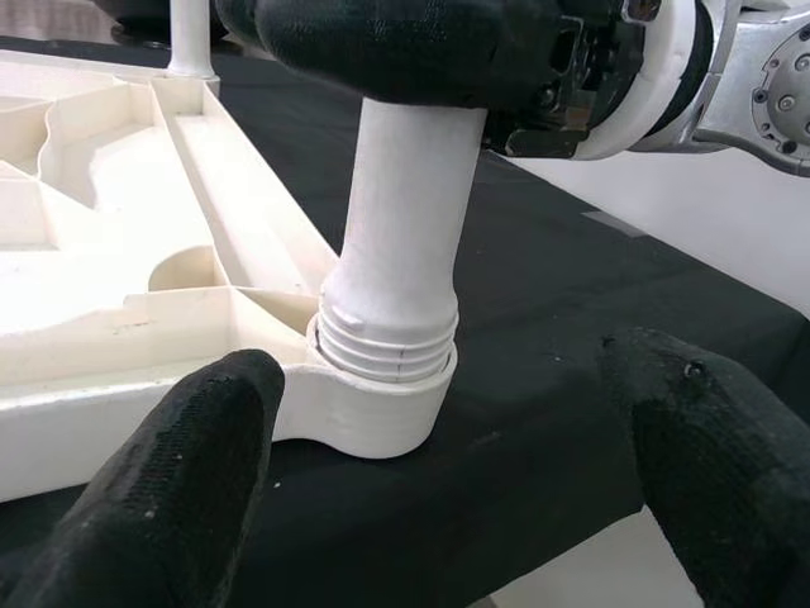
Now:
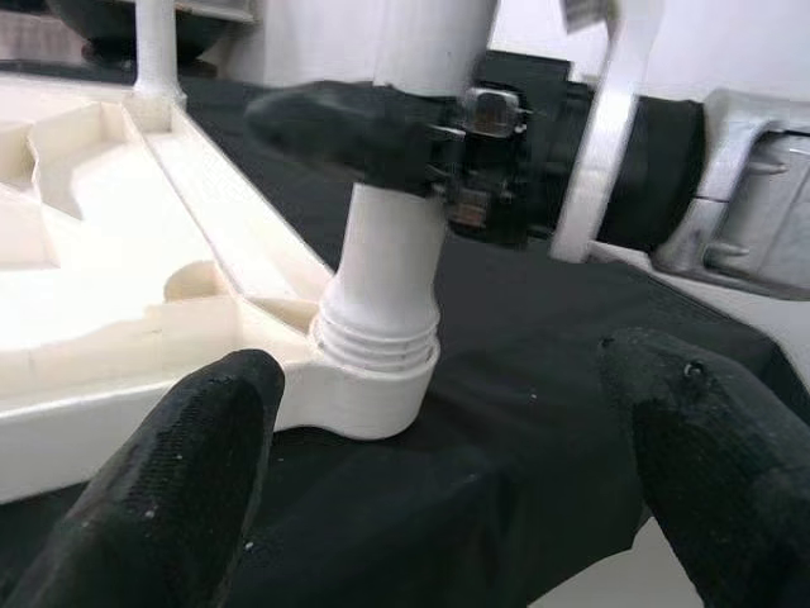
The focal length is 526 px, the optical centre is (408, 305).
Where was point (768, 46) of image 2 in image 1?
out of view
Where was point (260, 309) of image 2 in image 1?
[255, 303]
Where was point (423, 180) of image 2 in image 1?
moved
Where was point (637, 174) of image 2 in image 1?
moved
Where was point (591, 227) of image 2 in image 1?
moved
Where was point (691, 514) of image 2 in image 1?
on the gripper
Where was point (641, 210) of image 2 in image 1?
moved
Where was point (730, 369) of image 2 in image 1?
on the gripper
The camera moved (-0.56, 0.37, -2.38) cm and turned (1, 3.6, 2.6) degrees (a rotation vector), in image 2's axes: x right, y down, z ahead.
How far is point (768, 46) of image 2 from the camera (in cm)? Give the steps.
Match in image 1: out of view, so can't triangulate
Estimated depth ≈ 41.8 cm
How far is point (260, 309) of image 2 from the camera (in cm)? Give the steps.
Match in image 1: (255, 303)
Lens distortion: small
Corrected for the turn = (255, 303) rotated by (-1, -3.6, -2.6) degrees = (219, 320)
Shift in x = 219 − 260 = -41 px
Pixels from centre = 219 − 408 = -189 px
Depth = (focal length × move right − pixels from centre × move ahead) ÷ shift = (526 × (-0.56) − (-189) × (-2.38)) ÷ (-41) = (-294.56 − 449.82) ÷ (-41) = -744.38 ÷ (-41) = 18.2 cm
